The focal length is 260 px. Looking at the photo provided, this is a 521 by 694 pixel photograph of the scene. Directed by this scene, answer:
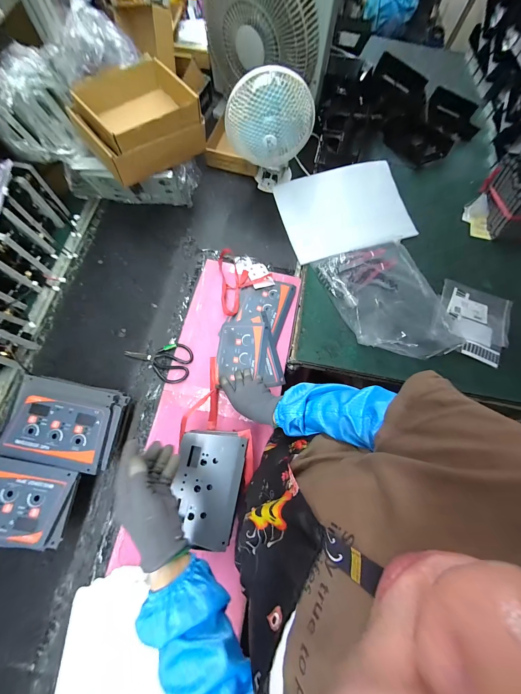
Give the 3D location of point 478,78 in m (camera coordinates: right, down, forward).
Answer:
(0.969, -1.195, 1.150)

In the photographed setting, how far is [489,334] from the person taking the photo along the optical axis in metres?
0.749

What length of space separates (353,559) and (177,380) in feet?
1.739

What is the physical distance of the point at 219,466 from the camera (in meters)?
0.508

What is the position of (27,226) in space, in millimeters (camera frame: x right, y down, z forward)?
(-597, -308, 662)

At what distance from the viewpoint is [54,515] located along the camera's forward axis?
0.485m

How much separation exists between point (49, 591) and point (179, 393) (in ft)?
1.487

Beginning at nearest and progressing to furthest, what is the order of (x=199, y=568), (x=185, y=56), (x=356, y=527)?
(x=356, y=527) → (x=199, y=568) → (x=185, y=56)

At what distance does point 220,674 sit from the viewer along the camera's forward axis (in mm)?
288

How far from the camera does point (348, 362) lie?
0.700 m

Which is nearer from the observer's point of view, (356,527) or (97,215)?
(356,527)

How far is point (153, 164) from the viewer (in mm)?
647

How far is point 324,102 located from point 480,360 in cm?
100.1

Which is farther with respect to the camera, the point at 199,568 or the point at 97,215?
the point at 97,215

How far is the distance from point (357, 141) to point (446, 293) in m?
0.610

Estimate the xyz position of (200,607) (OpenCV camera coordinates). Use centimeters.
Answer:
(-7.1, 31.0, 30.7)

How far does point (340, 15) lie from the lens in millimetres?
1388

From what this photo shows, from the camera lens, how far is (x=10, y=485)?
489 millimetres

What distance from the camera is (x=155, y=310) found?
2.316ft

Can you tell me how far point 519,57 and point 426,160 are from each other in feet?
1.755

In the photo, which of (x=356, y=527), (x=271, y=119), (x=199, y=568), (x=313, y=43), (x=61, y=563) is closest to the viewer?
(x=356, y=527)

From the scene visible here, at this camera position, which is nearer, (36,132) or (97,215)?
(36,132)

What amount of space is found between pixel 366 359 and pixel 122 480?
0.616m
